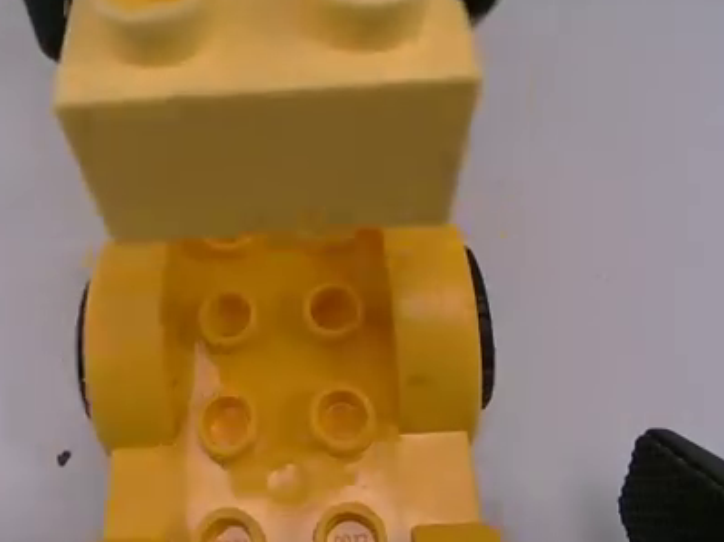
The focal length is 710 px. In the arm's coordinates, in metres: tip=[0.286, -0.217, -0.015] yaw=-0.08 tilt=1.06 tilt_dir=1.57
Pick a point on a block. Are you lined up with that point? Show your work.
Block: at (270, 71)
Spot straight below the gripper: (289, 478)
Offset right in the image ≈ 0.008 m (measured in the arm's xy plane; from this camera angle, the point appears left of the landing spot)
Offset up in the image ≈ 0.014 m
Image right, in the arm's axes = (cos(yaw), sin(yaw)) = (cos(-0.08), sin(-0.08)) = (0.997, -0.080)
Image up, in the arm's axes = (-sin(yaw), cos(yaw)) = (0.080, 0.997)
Move = offset right × image right + offset up × image up = 0.008 × (0.997, -0.080) + 0.014 × (0.080, 0.997) = (0.009, 0.013) m
Goal = tip + move = (0.286, -0.217) + (0.009, 0.013) = (0.295, -0.204) m
Length of the move = √(0.009² + 0.013²) = 0.016 m
Lined up (within 0.02 m)? 0.016 < 0.02, so yes
